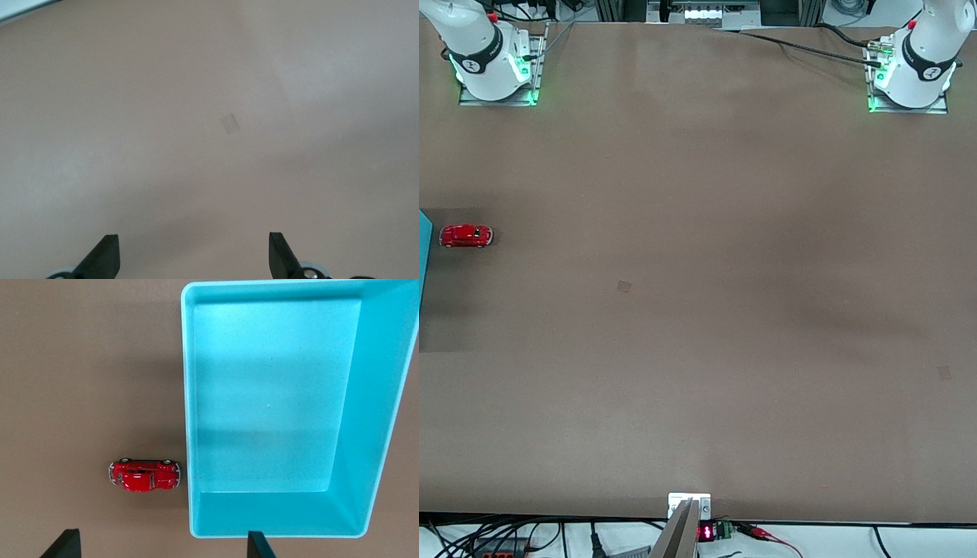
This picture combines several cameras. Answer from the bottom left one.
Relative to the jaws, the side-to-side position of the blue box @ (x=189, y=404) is 17 mm right.
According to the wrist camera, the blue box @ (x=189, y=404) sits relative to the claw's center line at 75 mm up.
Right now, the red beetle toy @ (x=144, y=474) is 279 mm from the gripper tips.
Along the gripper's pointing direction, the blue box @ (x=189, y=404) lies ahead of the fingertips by 185 mm.
